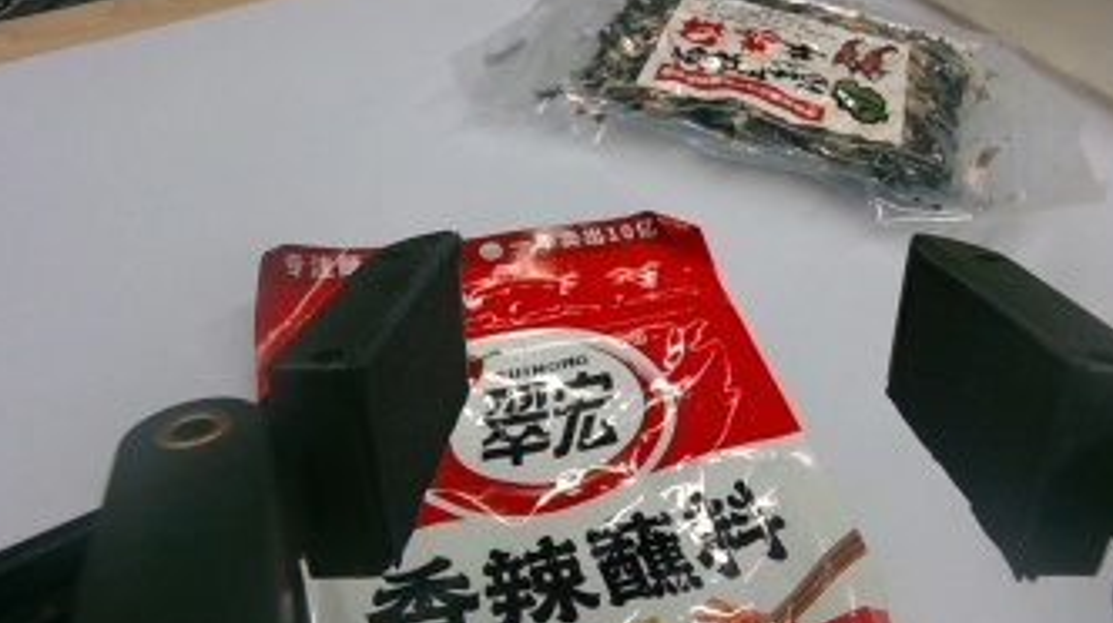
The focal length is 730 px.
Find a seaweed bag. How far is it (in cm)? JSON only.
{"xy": [675, 45], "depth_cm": 34.6}
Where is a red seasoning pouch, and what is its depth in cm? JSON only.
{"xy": [635, 581], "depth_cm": 19.0}
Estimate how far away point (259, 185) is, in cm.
28.0
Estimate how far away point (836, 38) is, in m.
0.37
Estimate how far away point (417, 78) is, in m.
0.34
